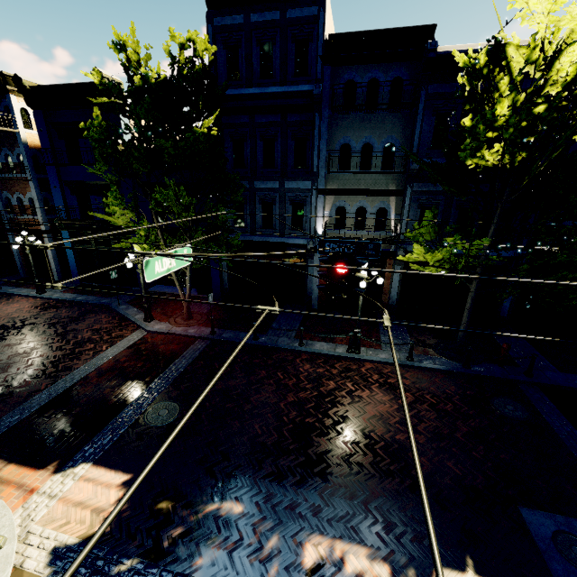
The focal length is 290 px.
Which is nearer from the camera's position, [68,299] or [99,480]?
[99,480]

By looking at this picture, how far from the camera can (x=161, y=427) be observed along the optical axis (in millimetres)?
8070

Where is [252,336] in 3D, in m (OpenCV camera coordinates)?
(-1.57, 2.13, 12.73)

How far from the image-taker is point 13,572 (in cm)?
503

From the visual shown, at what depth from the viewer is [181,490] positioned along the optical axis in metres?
6.42

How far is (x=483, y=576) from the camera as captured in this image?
5.07 metres

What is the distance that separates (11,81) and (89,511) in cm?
2240

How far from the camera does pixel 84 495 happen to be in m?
6.29

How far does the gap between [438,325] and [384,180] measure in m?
7.45

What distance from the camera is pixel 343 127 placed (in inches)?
519

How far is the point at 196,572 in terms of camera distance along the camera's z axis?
5.06 meters

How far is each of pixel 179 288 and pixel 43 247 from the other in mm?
10220

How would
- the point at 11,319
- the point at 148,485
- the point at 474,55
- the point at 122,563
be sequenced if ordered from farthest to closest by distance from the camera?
the point at 11,319
the point at 474,55
the point at 148,485
the point at 122,563

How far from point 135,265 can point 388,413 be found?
15988 millimetres

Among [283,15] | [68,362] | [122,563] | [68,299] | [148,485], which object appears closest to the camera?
[122,563]

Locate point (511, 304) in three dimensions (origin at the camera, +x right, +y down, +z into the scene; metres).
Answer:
(10.42, 0.74, 13.48)

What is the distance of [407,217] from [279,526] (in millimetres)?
12513

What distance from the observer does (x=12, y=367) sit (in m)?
10.6

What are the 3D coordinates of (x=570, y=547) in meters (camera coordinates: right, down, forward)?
(5.37, 4.94, 5.50)

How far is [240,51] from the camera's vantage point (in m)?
13.1

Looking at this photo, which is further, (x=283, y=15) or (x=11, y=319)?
(x=11, y=319)

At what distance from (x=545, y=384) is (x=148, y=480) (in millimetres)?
12608
